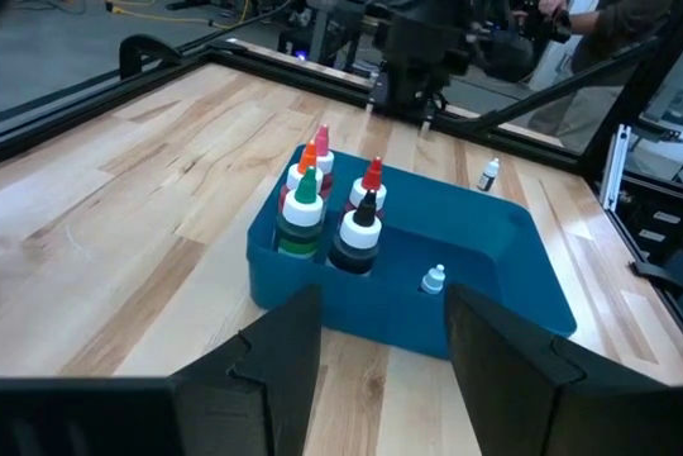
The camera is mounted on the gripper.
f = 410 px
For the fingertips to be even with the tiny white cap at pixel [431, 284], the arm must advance 8.6 inches.
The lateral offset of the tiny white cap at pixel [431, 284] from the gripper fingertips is 2.3 inches to the right.
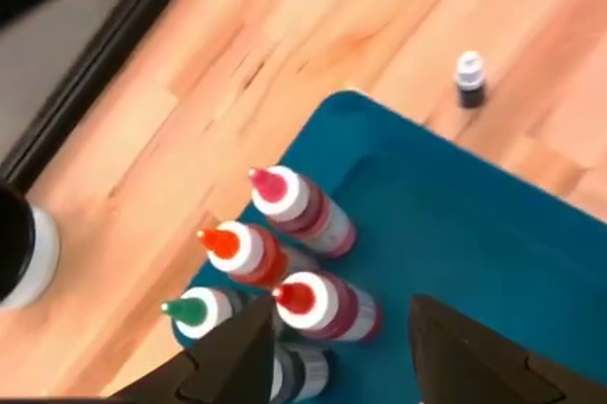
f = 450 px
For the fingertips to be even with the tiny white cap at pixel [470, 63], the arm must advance 7.7 inches.
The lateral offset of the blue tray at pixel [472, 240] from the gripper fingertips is 3.8 inches to the right.
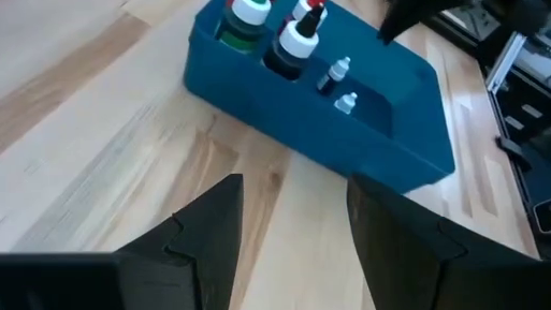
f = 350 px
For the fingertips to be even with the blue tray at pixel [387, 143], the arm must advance 6.6 inches.
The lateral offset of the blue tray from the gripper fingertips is 3.4 inches to the right.
